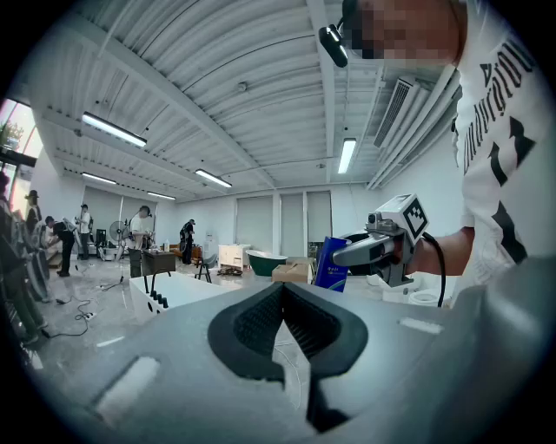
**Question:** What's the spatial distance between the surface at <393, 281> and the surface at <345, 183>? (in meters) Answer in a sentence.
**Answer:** The distance separating the surface at <393, 281> and the surface at <345, 183> is roughly 4.38 m.

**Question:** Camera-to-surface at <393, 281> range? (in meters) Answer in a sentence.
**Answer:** The scene depth at the surface at <393, 281> is 0.18 m.

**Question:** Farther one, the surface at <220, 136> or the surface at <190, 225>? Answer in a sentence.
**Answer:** Comparing how far the surface at <220, 136> and the surface at <190, 225> are from the camera, the farther is the surface at <190, 225>.

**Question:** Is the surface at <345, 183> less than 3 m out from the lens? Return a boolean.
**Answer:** False

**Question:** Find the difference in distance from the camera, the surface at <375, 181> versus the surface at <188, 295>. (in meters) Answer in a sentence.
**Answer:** Along the optical axis, the surface at <375, 181> lies beyond the surface at <188, 295> by 1.82 m.

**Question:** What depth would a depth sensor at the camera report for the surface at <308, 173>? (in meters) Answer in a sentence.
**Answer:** Measured from the camera, the surface at <308, 173> is 3.67 m away.

